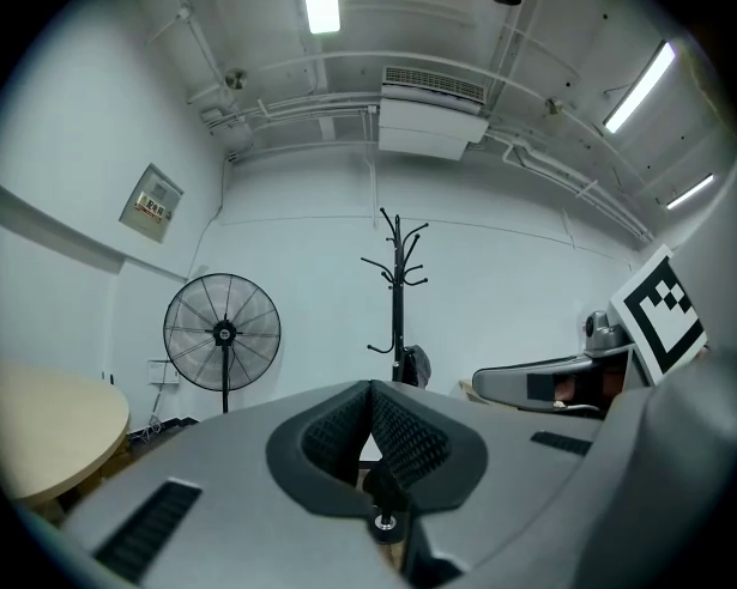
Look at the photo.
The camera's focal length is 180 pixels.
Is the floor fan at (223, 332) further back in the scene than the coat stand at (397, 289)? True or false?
True.
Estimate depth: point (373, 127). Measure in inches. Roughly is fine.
67 in.
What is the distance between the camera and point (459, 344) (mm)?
1466 mm.
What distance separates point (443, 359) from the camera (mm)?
1439 mm.
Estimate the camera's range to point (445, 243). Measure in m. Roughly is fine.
1.67 m.
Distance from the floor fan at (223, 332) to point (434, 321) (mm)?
1648 mm.
